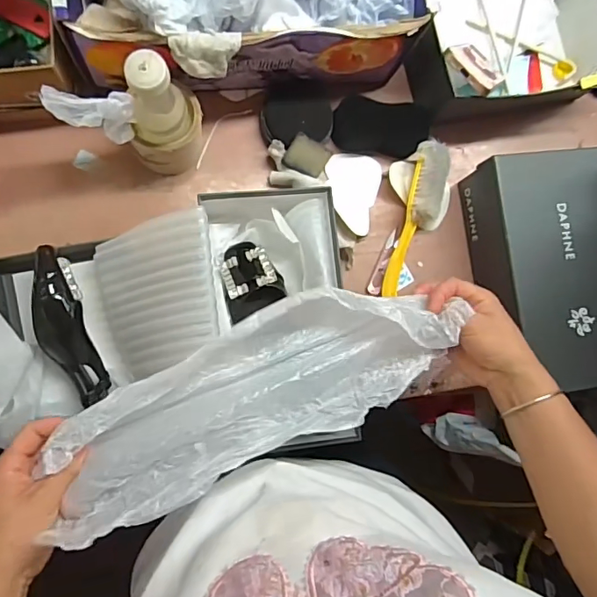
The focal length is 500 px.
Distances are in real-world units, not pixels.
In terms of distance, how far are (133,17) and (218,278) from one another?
311 millimetres

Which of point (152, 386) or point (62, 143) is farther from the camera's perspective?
point (62, 143)

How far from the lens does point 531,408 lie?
1.466 ft

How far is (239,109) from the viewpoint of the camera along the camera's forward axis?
668mm

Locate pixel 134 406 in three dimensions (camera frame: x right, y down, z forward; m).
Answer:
(-0.137, 0.090, 0.412)

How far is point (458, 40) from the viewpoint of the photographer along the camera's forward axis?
0.704 metres

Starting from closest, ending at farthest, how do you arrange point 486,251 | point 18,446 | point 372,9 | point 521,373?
point 18,446, point 521,373, point 372,9, point 486,251

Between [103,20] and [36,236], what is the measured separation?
267mm

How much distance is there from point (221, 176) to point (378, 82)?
9.80 inches

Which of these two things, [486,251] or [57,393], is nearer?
[57,393]

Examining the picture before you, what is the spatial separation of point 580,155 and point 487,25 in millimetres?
234

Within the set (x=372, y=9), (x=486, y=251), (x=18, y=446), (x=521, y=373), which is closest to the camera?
(x=18, y=446)

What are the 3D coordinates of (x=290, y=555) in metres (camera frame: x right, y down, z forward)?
(-0.006, 0.172, 0.331)

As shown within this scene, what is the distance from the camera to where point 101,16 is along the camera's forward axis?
521 mm

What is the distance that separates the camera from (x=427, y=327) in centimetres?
45.7

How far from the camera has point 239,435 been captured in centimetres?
43.8

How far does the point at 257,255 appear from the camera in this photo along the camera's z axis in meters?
0.599

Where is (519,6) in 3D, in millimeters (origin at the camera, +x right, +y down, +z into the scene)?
(306, -405, 696)

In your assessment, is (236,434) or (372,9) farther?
(372,9)

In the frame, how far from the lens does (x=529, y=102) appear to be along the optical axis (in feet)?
2.352

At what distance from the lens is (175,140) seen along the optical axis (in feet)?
1.834

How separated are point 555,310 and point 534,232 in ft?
0.323

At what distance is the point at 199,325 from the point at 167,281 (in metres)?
0.067
